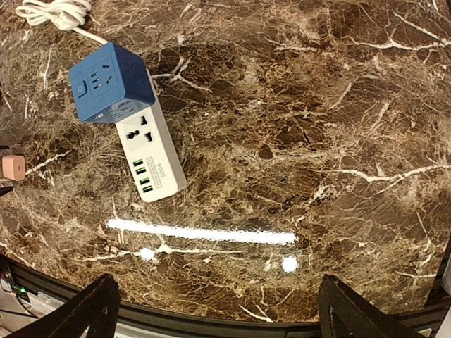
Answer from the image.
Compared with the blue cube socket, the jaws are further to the right in the image.
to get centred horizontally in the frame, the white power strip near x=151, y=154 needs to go right.
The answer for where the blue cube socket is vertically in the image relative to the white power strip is up.
